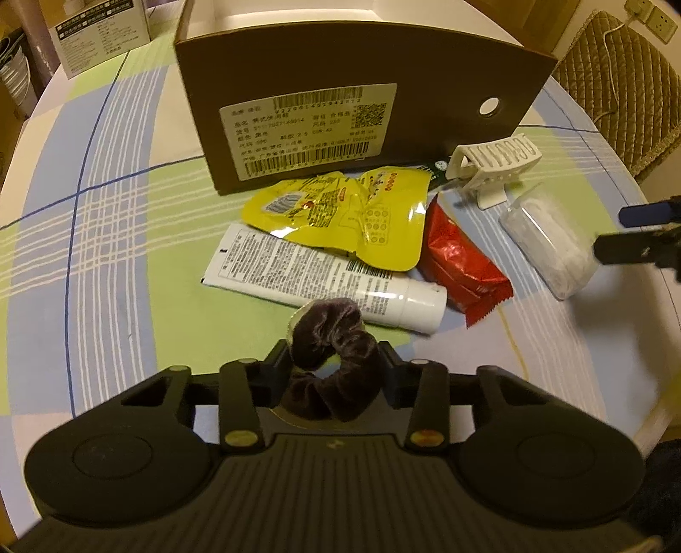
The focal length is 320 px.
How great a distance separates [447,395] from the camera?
7.7 cm

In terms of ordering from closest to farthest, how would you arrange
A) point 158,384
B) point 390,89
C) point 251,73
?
point 158,384, point 251,73, point 390,89

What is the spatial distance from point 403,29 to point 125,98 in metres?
0.281

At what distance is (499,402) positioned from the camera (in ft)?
0.227

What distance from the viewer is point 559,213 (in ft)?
0.673

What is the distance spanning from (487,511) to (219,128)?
0.184 m

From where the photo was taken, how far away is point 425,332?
0.162m

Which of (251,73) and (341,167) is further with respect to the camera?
(341,167)

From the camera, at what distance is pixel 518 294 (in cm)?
19.6

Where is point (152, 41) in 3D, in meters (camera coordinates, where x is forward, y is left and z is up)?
(0.287, 0.243, 0.307)

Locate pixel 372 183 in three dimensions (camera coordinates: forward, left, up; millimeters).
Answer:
(183, -23, 51)

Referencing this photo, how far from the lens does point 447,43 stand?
130 mm

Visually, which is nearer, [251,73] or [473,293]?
[251,73]

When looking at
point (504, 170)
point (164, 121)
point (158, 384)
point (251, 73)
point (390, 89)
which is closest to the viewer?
point (158, 384)

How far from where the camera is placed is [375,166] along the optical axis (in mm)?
222

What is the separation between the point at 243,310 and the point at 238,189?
0.083 meters

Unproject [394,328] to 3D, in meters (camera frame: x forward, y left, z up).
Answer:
(0.176, -0.034, -0.033)

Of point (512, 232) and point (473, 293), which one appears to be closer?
point (473, 293)

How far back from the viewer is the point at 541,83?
163mm

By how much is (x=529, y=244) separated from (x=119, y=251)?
28.8cm

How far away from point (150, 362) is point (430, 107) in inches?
8.98

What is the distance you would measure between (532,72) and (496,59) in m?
0.040

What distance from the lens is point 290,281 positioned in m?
0.167
